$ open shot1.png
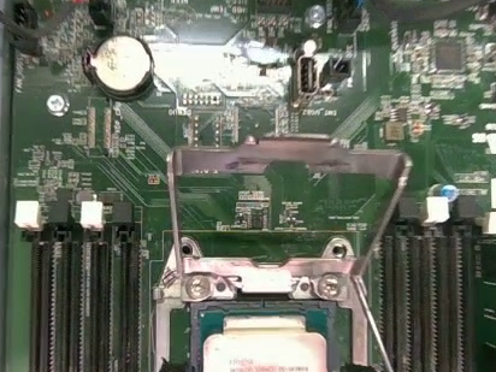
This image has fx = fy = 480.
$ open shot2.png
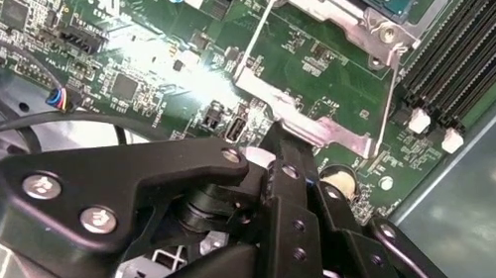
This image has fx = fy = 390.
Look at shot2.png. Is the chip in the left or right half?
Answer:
left
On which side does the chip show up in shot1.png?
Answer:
right
